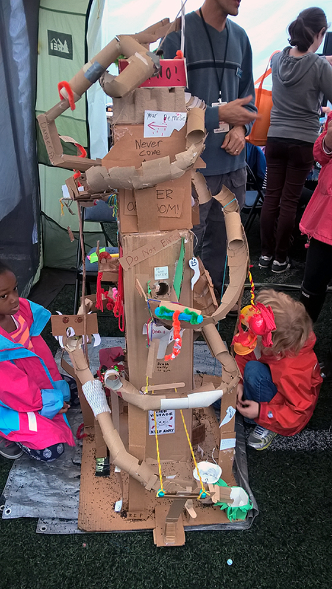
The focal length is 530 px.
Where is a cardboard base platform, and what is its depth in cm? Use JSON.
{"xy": [112, 493], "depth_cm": 198.6}
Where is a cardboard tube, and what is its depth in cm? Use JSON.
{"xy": [143, 172], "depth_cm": 147.5}
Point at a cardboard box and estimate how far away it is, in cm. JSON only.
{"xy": [140, 348], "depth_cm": 175.3}
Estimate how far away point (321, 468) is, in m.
2.14
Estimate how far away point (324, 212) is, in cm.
229.3
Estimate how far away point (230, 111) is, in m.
1.98
